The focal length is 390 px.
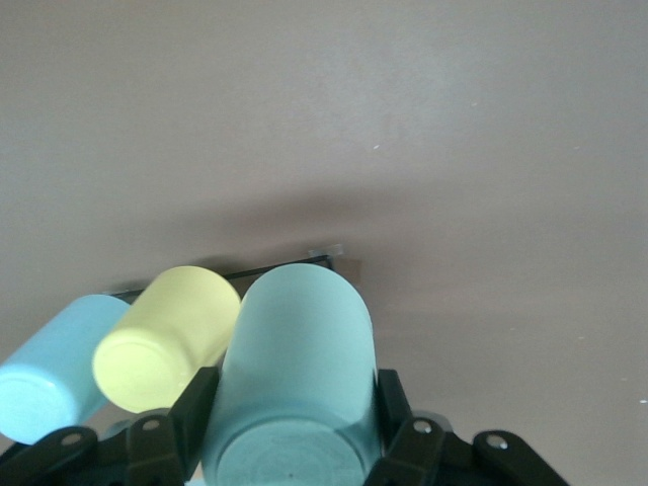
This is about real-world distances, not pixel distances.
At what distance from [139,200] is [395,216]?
23.7 centimetres

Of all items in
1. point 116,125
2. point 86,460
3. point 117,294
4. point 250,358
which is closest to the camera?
point 86,460

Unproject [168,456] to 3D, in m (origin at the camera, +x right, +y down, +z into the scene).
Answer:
(-0.039, 0.053, 0.096)

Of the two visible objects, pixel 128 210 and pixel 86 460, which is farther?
pixel 128 210

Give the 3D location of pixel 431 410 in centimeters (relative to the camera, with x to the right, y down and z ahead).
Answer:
(11.0, 17.3, 40.6)

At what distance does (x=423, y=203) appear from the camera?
0.354 meters

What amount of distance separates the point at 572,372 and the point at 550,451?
9.5cm

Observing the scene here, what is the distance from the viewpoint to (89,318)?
27.2 cm

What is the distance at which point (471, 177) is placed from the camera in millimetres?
348

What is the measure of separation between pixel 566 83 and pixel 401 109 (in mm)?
139

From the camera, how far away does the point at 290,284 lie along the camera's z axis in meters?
0.171

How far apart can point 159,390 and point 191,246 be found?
172 millimetres

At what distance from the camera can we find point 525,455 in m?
0.099

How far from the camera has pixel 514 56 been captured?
12.71 inches

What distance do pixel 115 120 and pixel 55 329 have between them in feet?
0.616

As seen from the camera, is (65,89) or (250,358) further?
(65,89)

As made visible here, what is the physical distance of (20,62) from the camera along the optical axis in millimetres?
336

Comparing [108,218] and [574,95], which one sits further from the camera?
[108,218]

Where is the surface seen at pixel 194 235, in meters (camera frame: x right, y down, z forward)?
(-0.124, -0.009, 0.368)

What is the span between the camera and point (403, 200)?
13.96 inches

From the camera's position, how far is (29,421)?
232 millimetres

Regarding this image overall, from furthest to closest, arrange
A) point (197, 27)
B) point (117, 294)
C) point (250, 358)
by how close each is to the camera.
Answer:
1. point (117, 294)
2. point (197, 27)
3. point (250, 358)

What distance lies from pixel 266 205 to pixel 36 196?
0.713 ft
